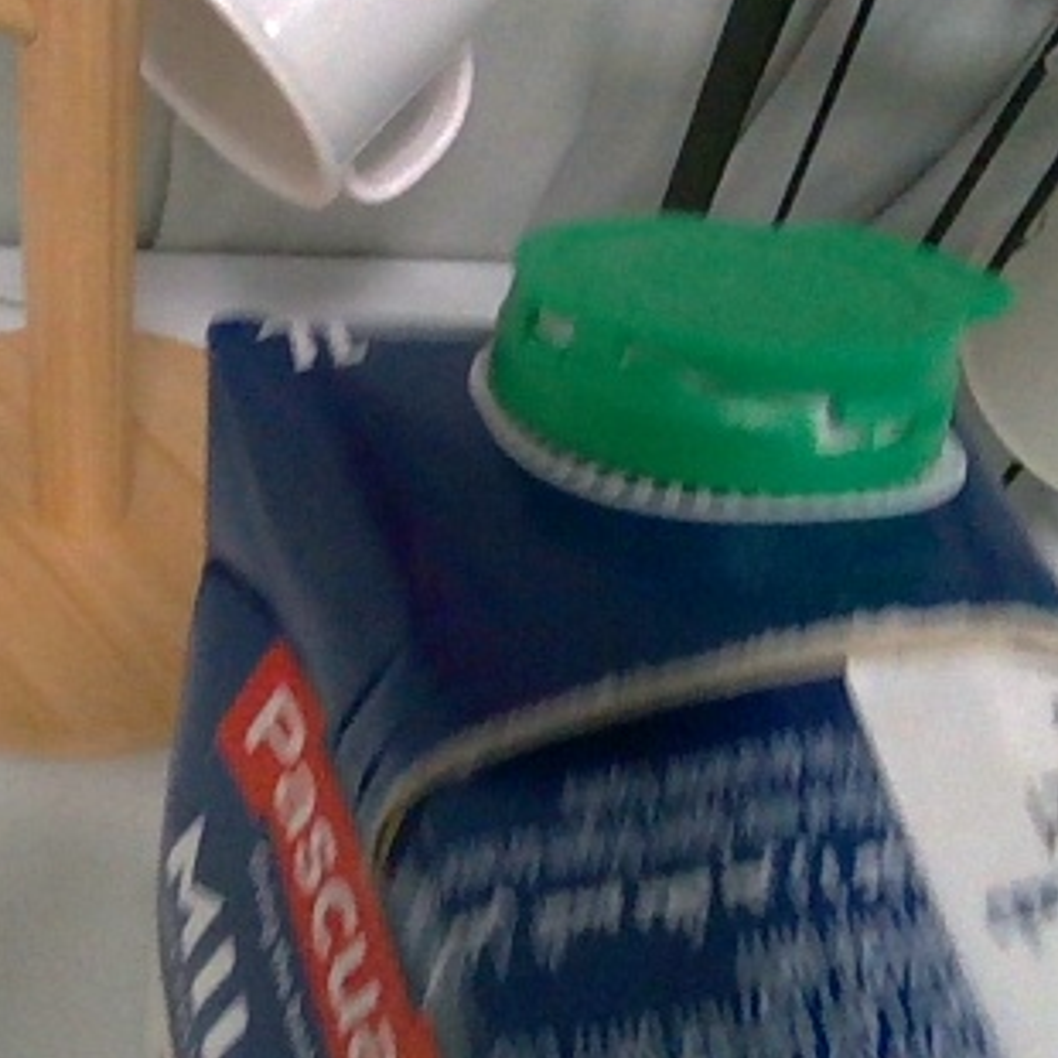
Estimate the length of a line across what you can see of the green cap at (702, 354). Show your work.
True size ≈ 2.9 cm
Endpoints: (494, 342), (957, 370)
Size in pixels = √((957 - 494)² + (370 - 342)²) = 464 px
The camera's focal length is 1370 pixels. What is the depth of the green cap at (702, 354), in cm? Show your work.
Depth = focal length · true size / size in pixels = 1370 · 2.9 / 464 = 8.6 cm
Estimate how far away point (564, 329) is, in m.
0.083
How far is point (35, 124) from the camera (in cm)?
23.3
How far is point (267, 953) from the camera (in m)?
0.125
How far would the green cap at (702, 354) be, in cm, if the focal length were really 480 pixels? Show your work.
Depth = focal length · true size / size in pixels = 480 · 2.9 / 464 = 3.0 cm
